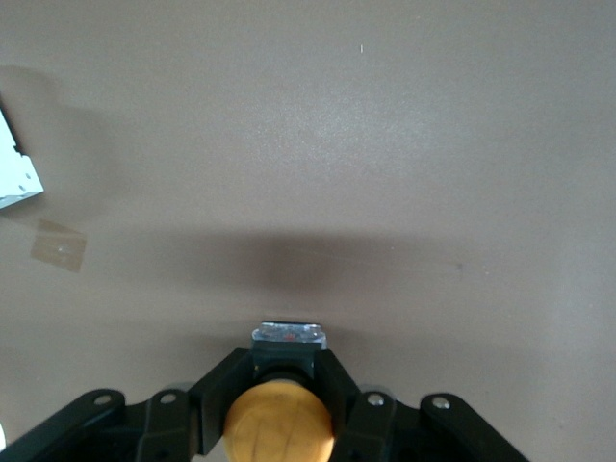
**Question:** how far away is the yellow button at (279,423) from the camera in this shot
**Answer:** 12.7 cm

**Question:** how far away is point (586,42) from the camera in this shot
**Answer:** 18.4 cm

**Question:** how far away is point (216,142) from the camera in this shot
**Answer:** 19.7 cm

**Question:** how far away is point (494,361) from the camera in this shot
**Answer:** 20.4 cm

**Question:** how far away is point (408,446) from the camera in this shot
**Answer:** 10.2 cm

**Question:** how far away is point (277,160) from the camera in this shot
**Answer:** 19.7 cm

